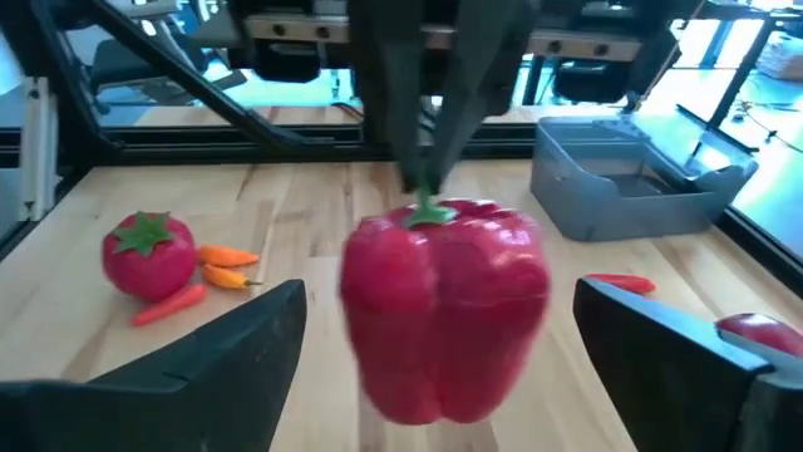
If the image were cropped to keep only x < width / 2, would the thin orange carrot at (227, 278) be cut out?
No

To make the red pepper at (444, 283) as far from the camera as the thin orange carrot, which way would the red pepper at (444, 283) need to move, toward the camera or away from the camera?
Away from the camera

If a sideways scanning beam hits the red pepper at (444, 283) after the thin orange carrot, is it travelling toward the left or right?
Right

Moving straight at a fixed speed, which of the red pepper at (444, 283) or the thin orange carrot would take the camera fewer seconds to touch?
The red pepper

